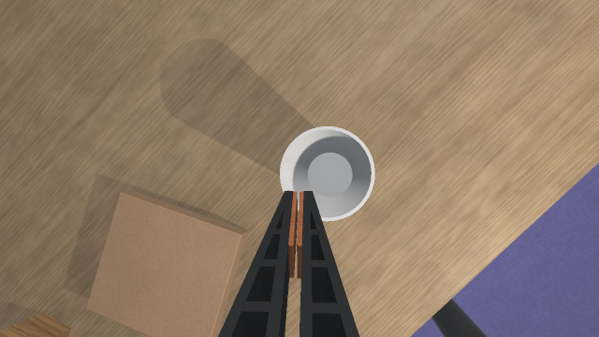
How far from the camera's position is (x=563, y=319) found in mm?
1049

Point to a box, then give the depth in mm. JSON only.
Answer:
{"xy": [166, 269], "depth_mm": 334}

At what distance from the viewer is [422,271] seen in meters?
0.32

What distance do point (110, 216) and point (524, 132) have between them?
0.51m

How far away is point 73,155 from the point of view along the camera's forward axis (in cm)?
38.7

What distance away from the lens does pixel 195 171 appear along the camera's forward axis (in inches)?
14.18

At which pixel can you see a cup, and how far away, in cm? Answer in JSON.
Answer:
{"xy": [329, 170], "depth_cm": 33.1}

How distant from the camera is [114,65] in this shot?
1.255ft

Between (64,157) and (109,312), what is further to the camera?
(64,157)

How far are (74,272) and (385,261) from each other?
0.41 meters

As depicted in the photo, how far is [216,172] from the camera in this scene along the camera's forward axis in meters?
0.36

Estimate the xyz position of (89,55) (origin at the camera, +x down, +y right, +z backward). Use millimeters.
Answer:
(-156, -291, -389)

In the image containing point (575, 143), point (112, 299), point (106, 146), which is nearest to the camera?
point (575, 143)

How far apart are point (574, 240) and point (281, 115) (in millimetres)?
1312

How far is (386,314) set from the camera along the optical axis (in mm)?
321

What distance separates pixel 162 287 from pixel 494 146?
1.360ft

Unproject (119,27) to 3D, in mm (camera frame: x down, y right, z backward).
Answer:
(-192, -246, -383)

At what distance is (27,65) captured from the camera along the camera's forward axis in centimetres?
40.3

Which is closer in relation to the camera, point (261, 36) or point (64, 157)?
point (261, 36)
